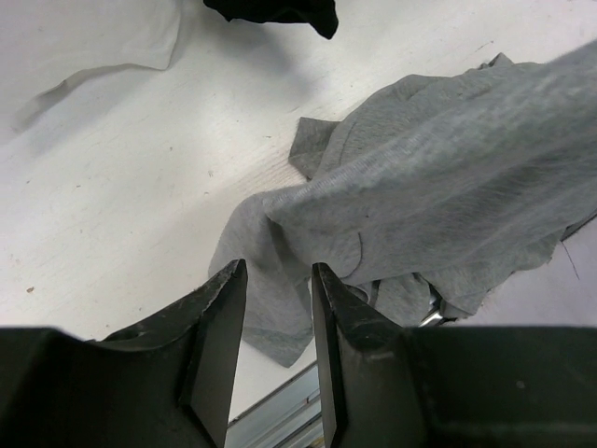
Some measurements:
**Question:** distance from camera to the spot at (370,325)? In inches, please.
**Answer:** 3.2 in.

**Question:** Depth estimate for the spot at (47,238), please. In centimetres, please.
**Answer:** 34.4 cm.

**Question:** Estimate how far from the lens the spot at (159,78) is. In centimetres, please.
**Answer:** 35.7 cm.

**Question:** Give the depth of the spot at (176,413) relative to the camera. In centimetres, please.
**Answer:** 7.1 cm.

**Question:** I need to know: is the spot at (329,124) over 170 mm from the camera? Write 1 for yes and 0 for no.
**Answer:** 1

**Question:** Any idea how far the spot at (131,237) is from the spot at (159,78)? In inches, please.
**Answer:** 6.2 in.

